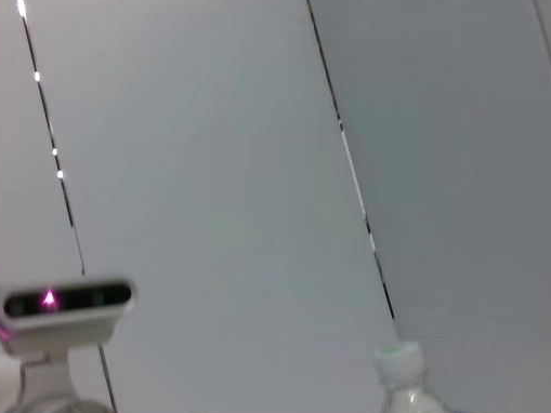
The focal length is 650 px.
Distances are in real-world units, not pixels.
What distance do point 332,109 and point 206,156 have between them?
21.1 centimetres

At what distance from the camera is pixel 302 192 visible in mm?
943

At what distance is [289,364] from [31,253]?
14.41 inches

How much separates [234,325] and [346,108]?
13.65 inches

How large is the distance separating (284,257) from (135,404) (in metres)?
0.270

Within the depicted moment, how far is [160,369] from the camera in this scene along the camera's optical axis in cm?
84.7

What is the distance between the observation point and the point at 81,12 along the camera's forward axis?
867 mm

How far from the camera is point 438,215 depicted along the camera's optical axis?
805 mm

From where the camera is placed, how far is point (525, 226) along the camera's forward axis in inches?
26.72

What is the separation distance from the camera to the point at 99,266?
0.835 metres

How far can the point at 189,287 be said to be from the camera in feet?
2.859

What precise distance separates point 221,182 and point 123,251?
0.160 metres

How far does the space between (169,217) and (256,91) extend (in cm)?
22.3

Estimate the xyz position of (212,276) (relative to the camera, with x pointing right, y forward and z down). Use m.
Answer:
(-0.084, 0.884, 0.094)

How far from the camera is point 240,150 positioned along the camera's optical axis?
920 millimetres

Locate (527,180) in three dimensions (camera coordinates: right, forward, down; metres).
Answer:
(0.254, 0.660, -0.027)

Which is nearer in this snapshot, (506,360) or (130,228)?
(506,360)

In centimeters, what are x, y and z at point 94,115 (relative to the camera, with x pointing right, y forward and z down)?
(-23.5, 85.7, -11.9)

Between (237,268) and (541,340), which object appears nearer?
(541,340)

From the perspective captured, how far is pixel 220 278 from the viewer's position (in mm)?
887

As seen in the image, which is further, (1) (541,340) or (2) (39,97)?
(2) (39,97)
